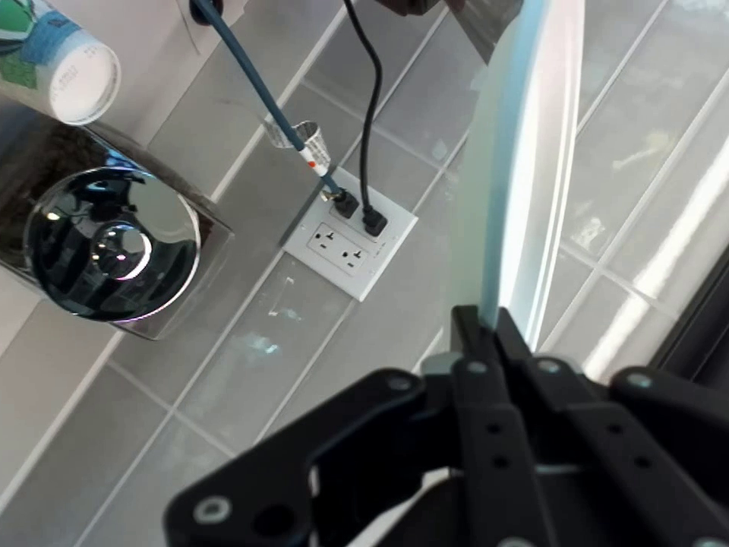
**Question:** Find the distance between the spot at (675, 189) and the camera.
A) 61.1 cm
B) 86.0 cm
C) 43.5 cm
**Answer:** A

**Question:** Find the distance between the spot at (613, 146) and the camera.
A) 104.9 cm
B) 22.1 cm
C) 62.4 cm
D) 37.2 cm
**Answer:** C

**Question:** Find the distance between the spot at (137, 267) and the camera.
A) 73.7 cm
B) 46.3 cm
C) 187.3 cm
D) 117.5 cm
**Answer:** B

